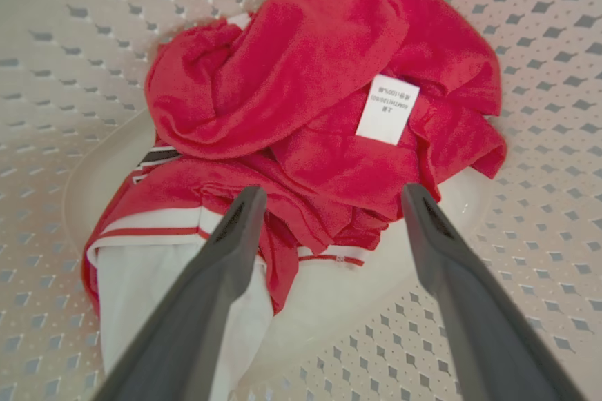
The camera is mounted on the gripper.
how far is it the basket to the clothing
Roughly is fine.
Answer: About 11 centimetres.
Check whether the width of the white label is under 5 centimetres. Yes or no?
Answer: Yes.
